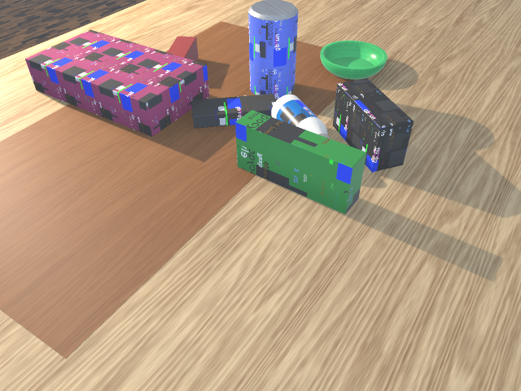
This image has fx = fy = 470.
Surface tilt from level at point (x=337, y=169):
90 degrees
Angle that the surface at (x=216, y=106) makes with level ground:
0 degrees
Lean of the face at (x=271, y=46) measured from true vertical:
0 degrees
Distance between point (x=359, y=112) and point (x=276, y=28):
16.2 centimeters
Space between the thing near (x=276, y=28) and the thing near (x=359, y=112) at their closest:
9.2 centimeters
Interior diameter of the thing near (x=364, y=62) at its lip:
9.5 centimeters
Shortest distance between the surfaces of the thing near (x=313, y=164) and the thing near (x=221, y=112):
6.9 centimeters
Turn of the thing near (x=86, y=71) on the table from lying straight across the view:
32 degrees
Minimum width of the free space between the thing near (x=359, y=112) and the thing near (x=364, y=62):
10.1 centimeters
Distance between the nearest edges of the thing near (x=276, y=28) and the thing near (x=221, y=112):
1.0 centimeters
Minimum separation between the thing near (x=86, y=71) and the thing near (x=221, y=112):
0.5 centimeters
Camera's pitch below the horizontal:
41 degrees
